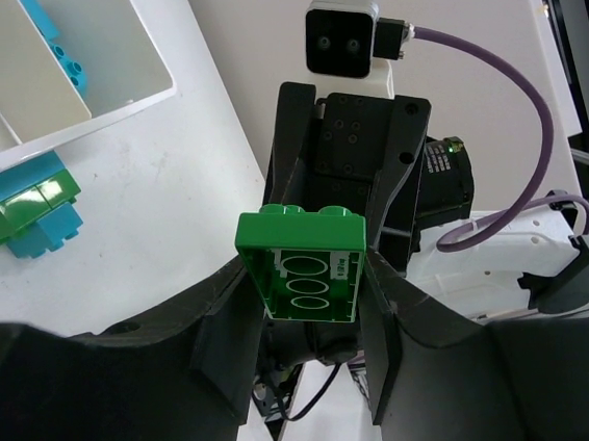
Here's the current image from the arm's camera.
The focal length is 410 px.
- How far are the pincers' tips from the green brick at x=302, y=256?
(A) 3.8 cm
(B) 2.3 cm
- A
